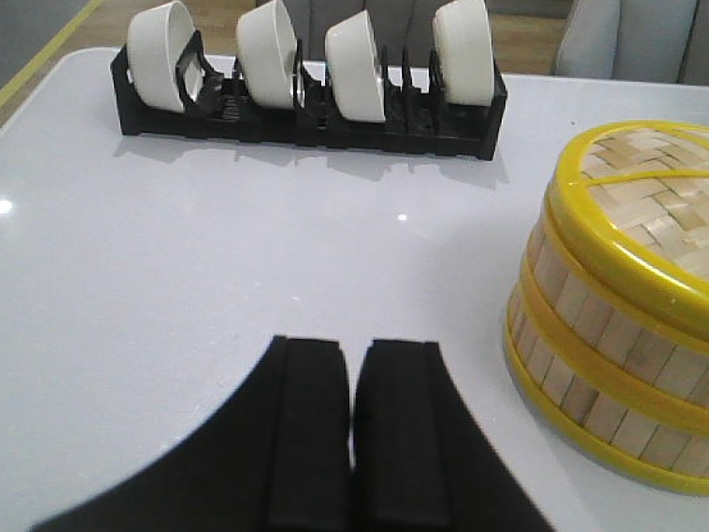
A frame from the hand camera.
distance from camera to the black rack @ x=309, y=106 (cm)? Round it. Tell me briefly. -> The black rack @ x=309, y=106 appears at a camera distance of 69 cm.
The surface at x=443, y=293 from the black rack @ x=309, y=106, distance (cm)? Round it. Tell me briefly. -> distance from the surface at x=443, y=293 to the black rack @ x=309, y=106 is roughly 29 cm
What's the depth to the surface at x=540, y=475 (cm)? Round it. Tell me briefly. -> In camera coordinates, the surface at x=540, y=475 has a depth of 40 cm.
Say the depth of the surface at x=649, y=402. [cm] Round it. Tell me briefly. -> The z-distance from the camera to the surface at x=649, y=402 is 36 cm.
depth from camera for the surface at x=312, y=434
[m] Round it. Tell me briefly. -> Measured from the camera, the surface at x=312, y=434 is 0.09 m away.
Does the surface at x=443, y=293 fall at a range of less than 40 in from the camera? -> Yep
